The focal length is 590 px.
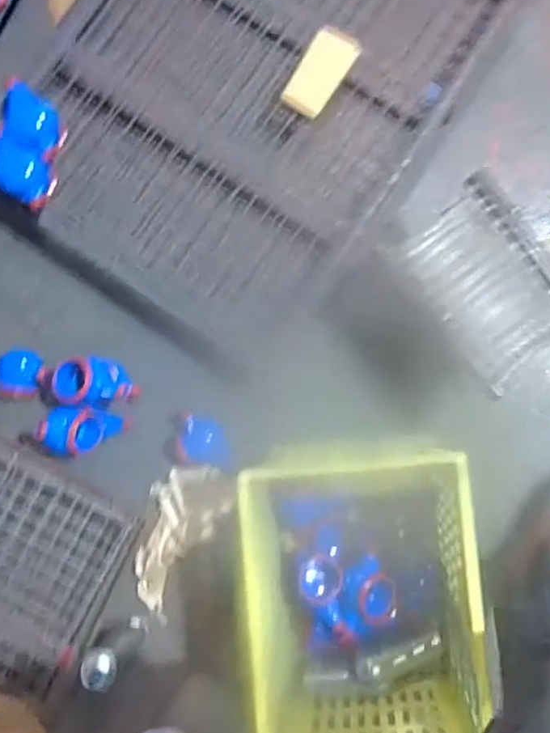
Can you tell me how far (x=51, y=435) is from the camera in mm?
1095

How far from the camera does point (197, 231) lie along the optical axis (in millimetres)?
1158

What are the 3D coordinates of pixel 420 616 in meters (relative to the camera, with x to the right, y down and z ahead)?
(0.268, 0.449, 1.073)

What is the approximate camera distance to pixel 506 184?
113.7 centimetres

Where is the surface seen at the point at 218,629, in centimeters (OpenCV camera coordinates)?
(-10.9, 53.7, 126.8)

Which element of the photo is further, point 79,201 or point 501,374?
point 79,201

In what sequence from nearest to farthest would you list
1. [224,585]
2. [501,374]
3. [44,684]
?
1. [501,374]
2. [44,684]
3. [224,585]

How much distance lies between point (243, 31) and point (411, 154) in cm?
39.6

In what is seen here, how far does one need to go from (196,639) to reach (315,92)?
1099 mm

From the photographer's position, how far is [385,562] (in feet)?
3.544

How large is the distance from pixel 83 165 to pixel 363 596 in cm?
94.1

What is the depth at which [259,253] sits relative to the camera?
114.3 centimetres

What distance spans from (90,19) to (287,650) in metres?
1.258

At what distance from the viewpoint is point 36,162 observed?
3.547 feet

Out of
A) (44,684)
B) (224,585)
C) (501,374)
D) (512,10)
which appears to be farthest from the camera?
(224,585)

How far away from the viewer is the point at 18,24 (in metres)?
1.203

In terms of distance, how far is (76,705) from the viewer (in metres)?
1.157

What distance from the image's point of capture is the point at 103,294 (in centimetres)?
128.3

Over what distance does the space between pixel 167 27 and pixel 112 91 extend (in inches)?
6.39

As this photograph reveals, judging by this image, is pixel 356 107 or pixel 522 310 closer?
pixel 522 310

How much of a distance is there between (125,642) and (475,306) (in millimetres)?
913

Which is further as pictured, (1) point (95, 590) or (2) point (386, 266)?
(1) point (95, 590)

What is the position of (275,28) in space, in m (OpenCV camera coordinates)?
(0.003, -0.638, 1.091)
